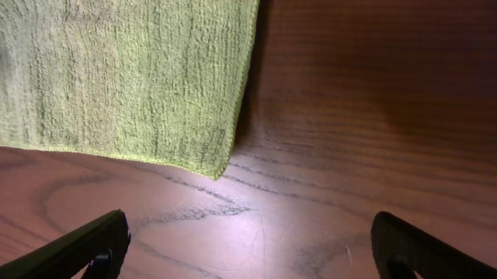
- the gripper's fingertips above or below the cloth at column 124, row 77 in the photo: below
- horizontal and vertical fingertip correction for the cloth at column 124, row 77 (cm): 8.5 to the left; 3.7 up
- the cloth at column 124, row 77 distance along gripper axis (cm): 10.3
